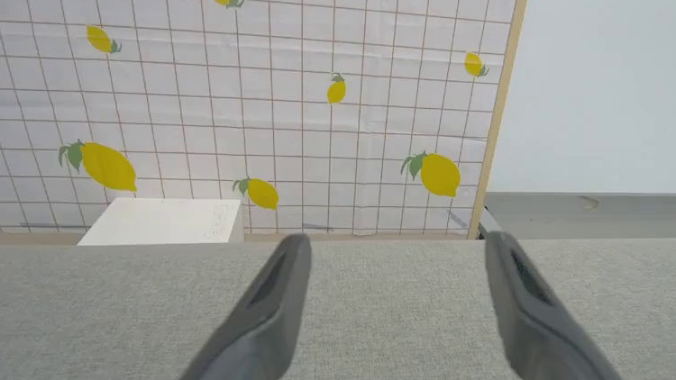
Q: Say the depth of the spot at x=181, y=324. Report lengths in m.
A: 0.253 m
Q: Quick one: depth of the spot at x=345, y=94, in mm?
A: 790 mm
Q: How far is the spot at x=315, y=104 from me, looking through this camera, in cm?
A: 79.7 cm
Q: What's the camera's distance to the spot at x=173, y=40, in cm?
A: 73.9 cm
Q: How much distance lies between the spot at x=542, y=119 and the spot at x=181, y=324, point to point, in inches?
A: 39.1 in
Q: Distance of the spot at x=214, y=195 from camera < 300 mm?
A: no
